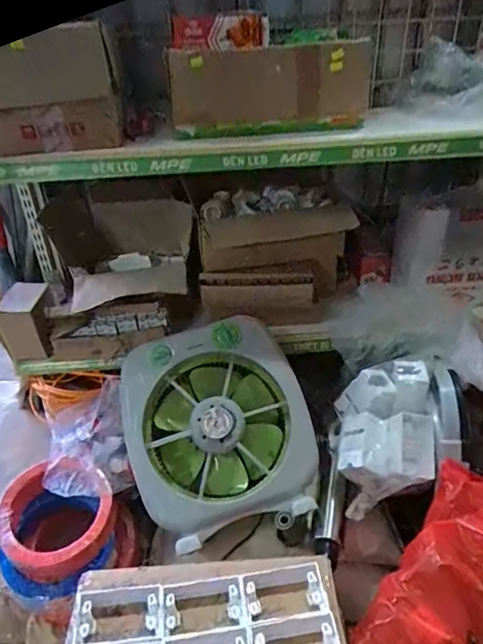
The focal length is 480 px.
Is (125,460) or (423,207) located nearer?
(125,460)

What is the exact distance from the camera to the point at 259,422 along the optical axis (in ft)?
3.25

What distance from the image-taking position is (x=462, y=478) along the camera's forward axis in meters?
0.82

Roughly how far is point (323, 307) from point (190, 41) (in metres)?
0.65

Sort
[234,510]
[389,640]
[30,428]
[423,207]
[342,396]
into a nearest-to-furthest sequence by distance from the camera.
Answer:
1. [389,640]
2. [234,510]
3. [342,396]
4. [423,207]
5. [30,428]

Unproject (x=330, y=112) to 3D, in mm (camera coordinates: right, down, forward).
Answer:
(184, -430, 981)

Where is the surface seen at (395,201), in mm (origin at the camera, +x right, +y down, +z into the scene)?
(391, -305, 1212)

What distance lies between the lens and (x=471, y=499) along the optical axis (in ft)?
2.61

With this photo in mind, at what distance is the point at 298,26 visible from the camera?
43.94 inches

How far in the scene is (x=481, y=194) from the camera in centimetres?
105.8

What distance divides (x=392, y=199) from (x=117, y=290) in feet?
2.38

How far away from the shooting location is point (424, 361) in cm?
101.2

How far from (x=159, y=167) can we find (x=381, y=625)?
2.801ft

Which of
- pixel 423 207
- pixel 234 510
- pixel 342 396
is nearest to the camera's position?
pixel 234 510

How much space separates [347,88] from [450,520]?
831 millimetres

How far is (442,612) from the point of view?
0.74 meters

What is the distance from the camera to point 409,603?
0.76 meters

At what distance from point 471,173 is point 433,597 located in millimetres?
834

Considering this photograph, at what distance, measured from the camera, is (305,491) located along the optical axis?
0.91 meters

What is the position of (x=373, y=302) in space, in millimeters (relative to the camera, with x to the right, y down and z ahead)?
(314, -47, 1138)

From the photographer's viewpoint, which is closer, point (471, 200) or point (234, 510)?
point (234, 510)

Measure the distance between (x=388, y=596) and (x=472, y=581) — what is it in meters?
0.13

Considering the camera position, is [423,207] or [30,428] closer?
[423,207]
